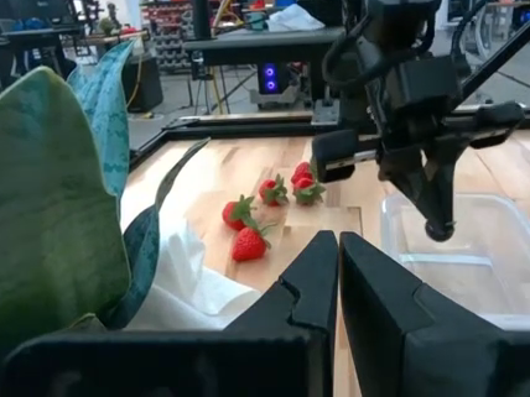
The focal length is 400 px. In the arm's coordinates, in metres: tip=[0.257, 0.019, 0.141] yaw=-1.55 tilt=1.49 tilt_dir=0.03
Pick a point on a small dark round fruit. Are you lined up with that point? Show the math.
Small dark round fruit: at (441, 233)
Spot straight below the gripper: below the picture
Offset right in the picture ≈ 0.102 m
Offset up in the picture ≈ 0.206 m
Picture right, in the arm's axes = (cos(yaw), sin(yaw)) = (cos(-1.55), sin(-1.55)) = (0.021, -1.000)
Picture up, in the arm's axes = (-sin(yaw), cos(yaw)) = (1.000, 0.021)
Move = offset right · picture right + offset up · picture up = 0.102 · (0.021, -1.000) + 0.206 · (1.000, 0.021) = (0.208, -0.098) m
New position = tip + move = (0.257, 0.019) + (0.208, -0.098) = (0.465, -0.079) m
Length of the move = √(0.208² + (-0.098)²) = 0.230 m
Lined up (within 0.02 m)? 0.230 ≥ 0.02, so no
